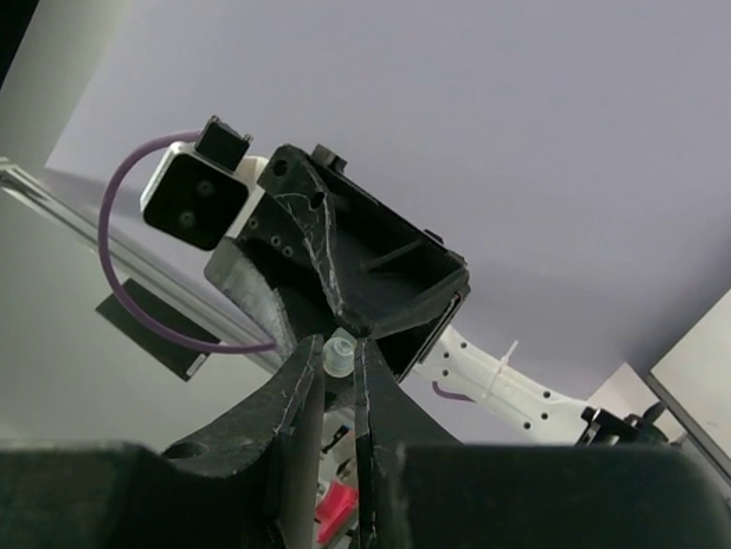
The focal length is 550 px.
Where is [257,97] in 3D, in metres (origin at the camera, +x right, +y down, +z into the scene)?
(-0.148, -0.242, 0.749)

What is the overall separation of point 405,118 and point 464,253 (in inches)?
7.97

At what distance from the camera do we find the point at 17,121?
2124 millimetres

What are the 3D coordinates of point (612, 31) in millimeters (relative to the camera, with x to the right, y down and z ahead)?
(311, -307, 688)

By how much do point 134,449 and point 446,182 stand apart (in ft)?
2.417

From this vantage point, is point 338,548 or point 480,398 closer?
point 480,398

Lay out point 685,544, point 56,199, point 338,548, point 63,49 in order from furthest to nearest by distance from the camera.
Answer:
point 63,49
point 338,548
point 56,199
point 685,544

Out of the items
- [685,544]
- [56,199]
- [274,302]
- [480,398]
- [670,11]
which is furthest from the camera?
[56,199]

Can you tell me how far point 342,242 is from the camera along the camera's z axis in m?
0.217

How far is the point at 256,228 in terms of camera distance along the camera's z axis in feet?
0.849

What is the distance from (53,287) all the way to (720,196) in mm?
2331

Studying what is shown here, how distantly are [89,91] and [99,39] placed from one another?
151.1cm

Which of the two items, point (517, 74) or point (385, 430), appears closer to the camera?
point (385, 430)

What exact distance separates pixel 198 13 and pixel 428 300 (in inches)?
27.27

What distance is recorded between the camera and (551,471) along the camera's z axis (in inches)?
1.29

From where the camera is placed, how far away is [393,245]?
22.8cm

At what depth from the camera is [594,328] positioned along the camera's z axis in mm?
776

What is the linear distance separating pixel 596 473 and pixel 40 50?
8.274ft

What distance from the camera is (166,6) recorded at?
73.2 cm

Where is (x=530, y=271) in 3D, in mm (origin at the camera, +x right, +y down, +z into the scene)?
(231, -4, 768)

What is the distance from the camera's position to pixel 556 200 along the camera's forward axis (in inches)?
29.20

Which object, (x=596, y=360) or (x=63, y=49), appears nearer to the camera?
(x=596, y=360)

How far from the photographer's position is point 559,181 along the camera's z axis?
735 millimetres
